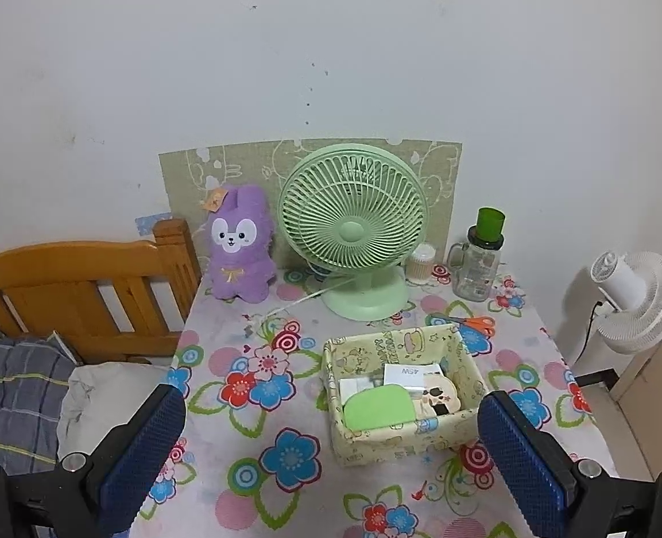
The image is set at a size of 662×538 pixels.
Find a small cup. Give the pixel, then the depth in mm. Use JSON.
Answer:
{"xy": [421, 265], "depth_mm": 700}

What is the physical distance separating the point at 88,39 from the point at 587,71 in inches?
39.48

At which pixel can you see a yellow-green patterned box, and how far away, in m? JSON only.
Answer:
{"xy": [398, 339], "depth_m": 0.489}

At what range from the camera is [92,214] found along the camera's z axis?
0.66m

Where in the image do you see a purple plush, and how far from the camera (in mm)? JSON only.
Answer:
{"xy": [242, 243], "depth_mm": 636}

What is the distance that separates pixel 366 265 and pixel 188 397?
0.35 meters

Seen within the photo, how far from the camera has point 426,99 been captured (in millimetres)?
583

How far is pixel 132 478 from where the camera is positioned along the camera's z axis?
6.8 centimetres

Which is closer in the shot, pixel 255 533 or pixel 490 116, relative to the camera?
pixel 255 533

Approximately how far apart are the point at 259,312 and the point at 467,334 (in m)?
0.39

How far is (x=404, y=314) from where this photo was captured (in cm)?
65.3

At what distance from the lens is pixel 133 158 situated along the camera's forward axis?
0.60 meters

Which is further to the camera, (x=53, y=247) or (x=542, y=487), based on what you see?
(x=53, y=247)

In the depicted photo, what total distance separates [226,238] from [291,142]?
0.21 m

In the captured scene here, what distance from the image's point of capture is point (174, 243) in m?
0.68

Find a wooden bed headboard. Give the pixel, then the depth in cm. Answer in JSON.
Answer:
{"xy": [77, 288], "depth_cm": 73.4}

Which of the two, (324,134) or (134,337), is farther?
(134,337)

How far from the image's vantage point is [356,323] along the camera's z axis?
63.6cm

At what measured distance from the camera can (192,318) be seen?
64.8cm

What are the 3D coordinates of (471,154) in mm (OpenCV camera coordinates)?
(283, -234, 648)

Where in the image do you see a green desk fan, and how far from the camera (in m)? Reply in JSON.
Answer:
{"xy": [353, 228], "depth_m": 0.480}

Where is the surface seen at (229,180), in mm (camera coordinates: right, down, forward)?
(-198, -174, 656)

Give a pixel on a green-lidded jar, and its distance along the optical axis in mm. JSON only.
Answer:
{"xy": [484, 254], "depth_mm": 613}
